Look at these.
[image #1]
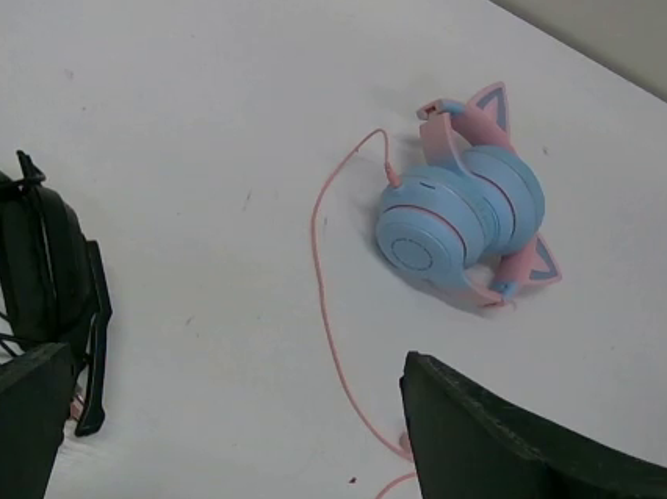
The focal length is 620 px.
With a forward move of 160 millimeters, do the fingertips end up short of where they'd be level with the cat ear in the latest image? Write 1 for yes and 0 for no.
1
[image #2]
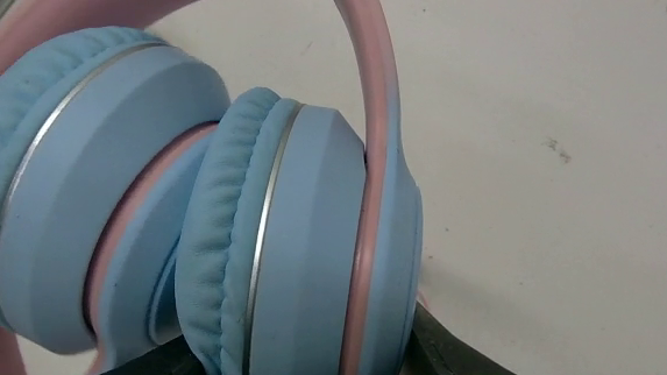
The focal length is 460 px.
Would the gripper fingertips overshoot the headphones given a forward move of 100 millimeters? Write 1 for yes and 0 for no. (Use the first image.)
0
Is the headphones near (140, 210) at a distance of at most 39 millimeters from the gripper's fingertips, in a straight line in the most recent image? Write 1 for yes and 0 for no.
0
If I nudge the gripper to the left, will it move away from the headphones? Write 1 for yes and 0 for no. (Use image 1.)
1
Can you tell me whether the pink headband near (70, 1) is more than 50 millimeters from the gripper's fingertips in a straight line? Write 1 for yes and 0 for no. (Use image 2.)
1
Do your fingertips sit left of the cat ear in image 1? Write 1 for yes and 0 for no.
1
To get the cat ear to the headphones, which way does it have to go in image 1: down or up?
down
